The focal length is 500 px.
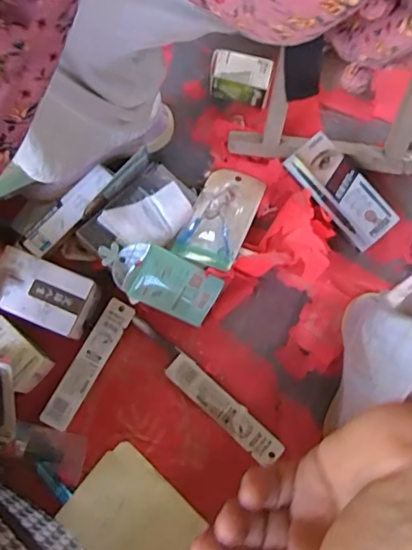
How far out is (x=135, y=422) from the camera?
63.9 cm

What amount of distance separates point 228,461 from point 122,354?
185 millimetres

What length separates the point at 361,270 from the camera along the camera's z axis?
27.43 inches

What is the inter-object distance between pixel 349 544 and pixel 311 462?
5.4 centimetres

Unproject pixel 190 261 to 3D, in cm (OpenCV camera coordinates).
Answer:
(-2.0, -1.8, 63.3)

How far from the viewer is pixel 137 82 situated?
419 millimetres

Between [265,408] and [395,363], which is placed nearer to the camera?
[395,363]

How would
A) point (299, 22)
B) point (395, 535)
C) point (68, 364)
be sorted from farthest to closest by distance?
point (68, 364), point (299, 22), point (395, 535)

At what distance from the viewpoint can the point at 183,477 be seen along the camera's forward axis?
633mm

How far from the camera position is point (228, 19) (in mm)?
285

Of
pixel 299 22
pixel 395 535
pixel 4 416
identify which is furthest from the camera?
pixel 4 416

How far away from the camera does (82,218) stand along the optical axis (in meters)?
0.651

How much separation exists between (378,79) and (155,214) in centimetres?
39.8

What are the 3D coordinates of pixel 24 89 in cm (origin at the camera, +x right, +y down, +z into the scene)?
(-11.0, -11.2, 29.4)

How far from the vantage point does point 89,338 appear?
64.3cm

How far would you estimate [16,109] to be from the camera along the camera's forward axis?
304mm

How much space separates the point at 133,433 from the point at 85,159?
345 millimetres

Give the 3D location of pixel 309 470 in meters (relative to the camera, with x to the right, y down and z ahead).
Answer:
(0.045, 0.084, 0.226)

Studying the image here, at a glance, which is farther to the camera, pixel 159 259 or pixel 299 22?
pixel 159 259

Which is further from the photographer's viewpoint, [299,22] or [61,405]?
[61,405]

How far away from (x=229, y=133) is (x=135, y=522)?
51.8 centimetres

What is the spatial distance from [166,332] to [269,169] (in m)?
0.271

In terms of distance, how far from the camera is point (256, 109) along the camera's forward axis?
2.394 feet
